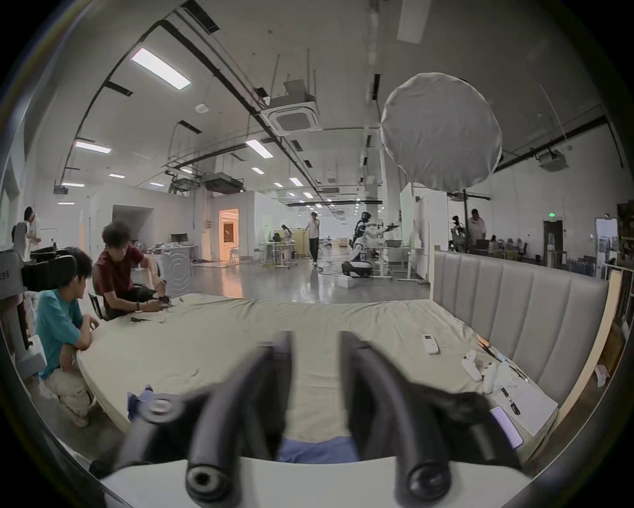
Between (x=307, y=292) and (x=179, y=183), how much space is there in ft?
22.914

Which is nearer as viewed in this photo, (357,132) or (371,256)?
(371,256)

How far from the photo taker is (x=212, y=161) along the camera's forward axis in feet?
21.856

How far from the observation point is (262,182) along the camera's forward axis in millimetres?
7809

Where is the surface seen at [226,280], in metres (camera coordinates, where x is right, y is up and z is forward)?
(-2.173, -0.632, 4.146)

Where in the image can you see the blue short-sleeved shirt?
(314, 451)

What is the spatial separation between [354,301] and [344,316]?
1.712 m

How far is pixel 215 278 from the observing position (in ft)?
14.165

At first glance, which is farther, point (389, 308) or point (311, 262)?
point (311, 262)

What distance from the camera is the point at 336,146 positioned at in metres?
7.012

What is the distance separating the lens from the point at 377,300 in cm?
264.9

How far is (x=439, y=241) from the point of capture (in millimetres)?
2651

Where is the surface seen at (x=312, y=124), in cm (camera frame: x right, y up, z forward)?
(-8.6, 260.4, 318.3)

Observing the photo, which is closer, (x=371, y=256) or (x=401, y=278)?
(x=401, y=278)

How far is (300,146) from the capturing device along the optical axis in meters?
7.085

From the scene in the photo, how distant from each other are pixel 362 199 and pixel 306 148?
10.633ft

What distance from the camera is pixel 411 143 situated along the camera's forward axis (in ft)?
3.360

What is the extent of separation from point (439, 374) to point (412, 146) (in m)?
1.296
